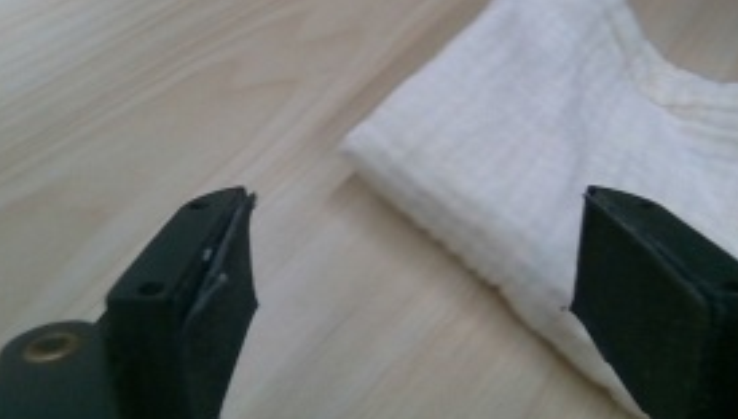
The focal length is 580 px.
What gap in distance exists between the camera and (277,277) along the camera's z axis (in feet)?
0.58

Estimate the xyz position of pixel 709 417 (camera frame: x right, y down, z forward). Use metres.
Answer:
(0.042, 0.025, 0.072)

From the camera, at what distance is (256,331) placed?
0.17 meters

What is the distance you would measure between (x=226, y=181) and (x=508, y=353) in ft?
0.34

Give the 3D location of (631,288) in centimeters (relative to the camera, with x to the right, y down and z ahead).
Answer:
(3.8, 1.1, 8.5)

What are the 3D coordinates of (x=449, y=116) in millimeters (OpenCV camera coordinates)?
(26, -30, 190)

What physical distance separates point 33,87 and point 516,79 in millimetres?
165

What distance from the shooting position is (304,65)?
22.1 cm

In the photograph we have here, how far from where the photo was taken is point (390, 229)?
0.19m

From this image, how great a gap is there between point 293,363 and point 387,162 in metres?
0.07

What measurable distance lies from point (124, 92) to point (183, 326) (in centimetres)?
15.2

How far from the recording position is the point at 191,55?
0.21m

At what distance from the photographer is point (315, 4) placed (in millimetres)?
238

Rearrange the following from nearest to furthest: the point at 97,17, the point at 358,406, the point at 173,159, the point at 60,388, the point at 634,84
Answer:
the point at 60,388 < the point at 358,406 < the point at 173,159 < the point at 97,17 < the point at 634,84

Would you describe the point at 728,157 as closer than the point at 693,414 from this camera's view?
No

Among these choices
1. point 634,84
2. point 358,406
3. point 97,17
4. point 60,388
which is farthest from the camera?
point 634,84

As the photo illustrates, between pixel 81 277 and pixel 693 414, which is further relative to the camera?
pixel 81 277

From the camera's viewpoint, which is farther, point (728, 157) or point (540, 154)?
point (728, 157)

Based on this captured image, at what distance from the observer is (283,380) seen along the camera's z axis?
0.16 meters

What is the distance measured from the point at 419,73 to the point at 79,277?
0.12 m

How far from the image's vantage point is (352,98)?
218mm

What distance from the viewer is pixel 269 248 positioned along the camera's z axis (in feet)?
0.60
